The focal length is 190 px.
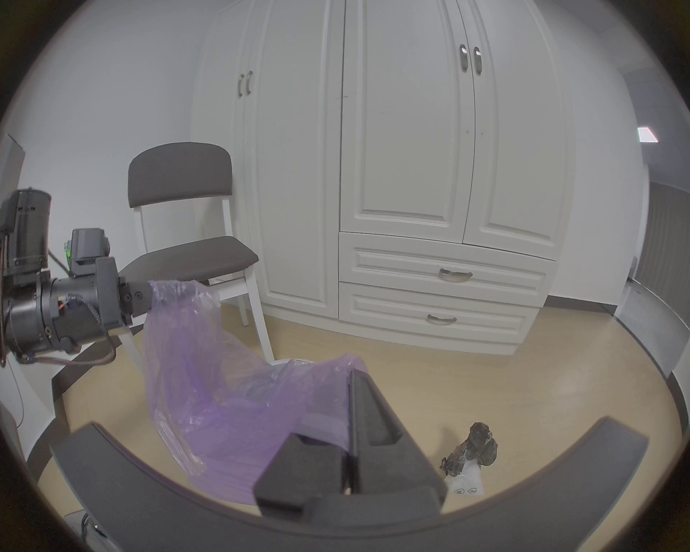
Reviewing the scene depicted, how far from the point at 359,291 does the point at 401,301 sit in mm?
155

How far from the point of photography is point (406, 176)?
1.621 feet

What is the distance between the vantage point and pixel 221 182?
55.5cm

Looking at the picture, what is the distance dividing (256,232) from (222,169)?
27.8 centimetres

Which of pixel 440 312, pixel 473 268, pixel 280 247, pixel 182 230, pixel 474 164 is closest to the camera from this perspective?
pixel 474 164

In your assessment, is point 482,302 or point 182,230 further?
point 182,230

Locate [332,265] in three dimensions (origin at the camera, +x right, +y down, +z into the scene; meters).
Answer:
(-0.048, -0.040, 0.674)

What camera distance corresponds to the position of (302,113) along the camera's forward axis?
484 millimetres

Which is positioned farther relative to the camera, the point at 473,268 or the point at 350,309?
the point at 350,309

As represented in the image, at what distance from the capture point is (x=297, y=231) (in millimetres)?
660

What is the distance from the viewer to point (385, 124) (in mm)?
445

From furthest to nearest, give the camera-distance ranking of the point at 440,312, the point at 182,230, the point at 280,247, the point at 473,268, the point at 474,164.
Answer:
the point at 182,230 > the point at 280,247 > the point at 440,312 > the point at 473,268 > the point at 474,164

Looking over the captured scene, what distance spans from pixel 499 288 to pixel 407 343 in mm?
412

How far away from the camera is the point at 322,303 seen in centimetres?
75.9

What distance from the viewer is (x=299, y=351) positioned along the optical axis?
2.289 ft

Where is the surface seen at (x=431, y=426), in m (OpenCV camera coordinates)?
(0.247, 0.428, 0.416)

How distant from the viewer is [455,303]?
23.55 inches

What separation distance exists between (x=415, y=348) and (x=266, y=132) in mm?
1014

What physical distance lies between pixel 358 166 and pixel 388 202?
0.143 m

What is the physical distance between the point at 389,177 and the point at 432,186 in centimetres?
13.0

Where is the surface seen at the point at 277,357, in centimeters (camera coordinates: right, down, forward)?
(-26.2, 31.1, 66.4)

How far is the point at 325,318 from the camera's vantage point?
793 millimetres

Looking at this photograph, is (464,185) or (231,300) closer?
(464,185)
